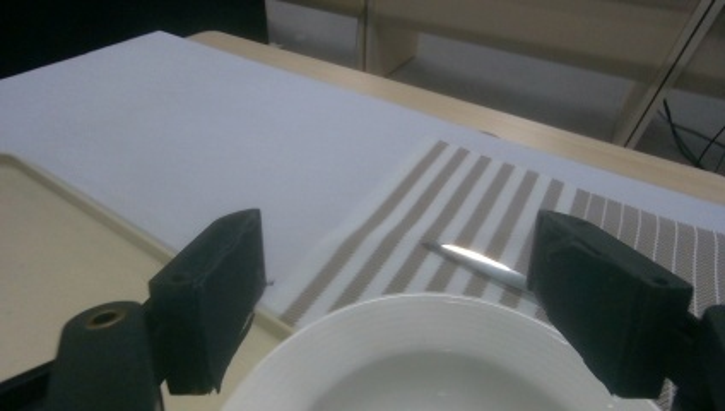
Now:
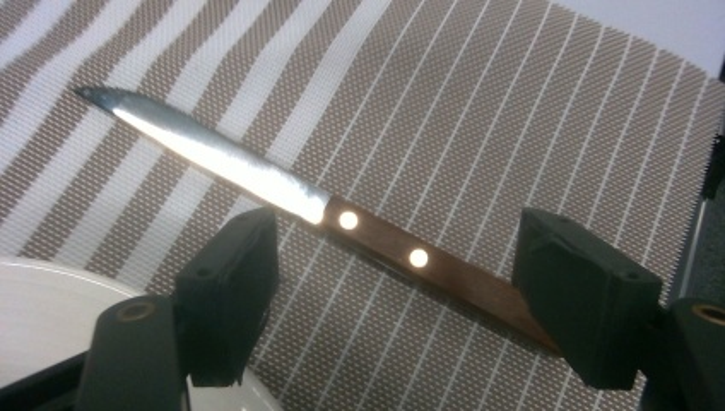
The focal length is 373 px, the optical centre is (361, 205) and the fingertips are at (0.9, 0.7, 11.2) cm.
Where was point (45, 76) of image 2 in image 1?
[406, 237]
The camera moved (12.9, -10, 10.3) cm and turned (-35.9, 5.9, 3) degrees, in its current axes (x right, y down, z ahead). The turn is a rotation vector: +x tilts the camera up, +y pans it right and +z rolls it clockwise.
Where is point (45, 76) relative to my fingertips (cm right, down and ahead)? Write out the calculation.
Same point in image 1: (406, 237)
Lens distortion: small
Without the rotation = (406, 237) rotated by (35.9, -5.9, -3) degrees = (365, -20)
Shift in x = 365 − 45 = 320 px
Pixels from centre = 365 − 361 = 4 px
Depth = (focal length × move right − pixels from centre × move ahead) ÷ shift = (373 × 12.9 − 4 × 10.3) ÷ 320 = (4811.7 − 41.2) ÷ 320 = 4770.5 ÷ 320 = 14.9 cm
Right of the camera ≈ -12.8 cm
Down from the camera ≈ -5.2 cm
From the fingertips = (right, down, depth) − fingertips = (-12.8, -5.2, 14.9) − (0.9, 0.7, 11.2) = (-13.7, -5.9, 3.7) cm
Would closing now pinch that exact spot? no
